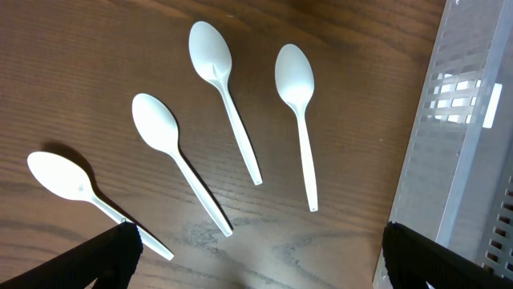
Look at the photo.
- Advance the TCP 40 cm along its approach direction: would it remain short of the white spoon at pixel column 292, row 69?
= no
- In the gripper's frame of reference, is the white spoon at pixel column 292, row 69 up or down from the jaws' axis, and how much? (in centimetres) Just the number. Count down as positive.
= -2.7
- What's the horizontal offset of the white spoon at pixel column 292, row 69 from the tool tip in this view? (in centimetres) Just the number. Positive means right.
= 3.4
